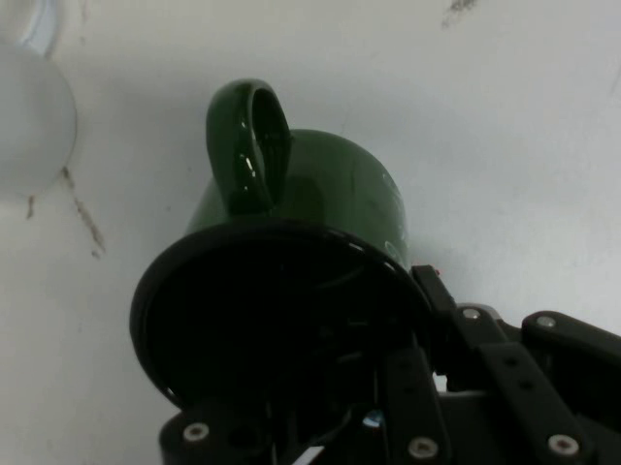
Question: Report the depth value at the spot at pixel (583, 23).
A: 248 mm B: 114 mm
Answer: A

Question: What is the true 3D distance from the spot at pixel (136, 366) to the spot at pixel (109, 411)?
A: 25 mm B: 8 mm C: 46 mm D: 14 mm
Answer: A

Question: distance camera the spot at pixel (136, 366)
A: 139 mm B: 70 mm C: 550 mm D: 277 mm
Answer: D

